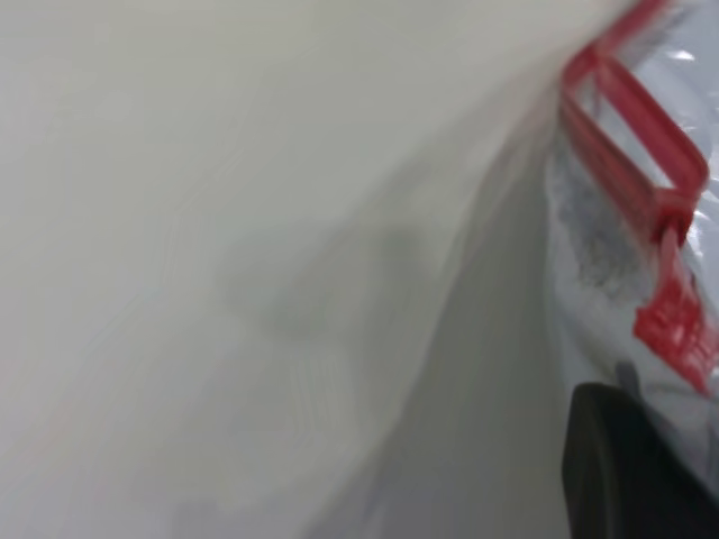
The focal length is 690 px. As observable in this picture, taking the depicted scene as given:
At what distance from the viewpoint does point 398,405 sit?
163 mm

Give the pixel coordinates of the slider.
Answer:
(674,326)

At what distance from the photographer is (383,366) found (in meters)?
0.17

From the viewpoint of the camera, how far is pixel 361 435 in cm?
15.8

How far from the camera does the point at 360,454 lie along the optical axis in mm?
156

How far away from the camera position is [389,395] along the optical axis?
0.16 m

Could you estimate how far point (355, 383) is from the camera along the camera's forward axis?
164 mm
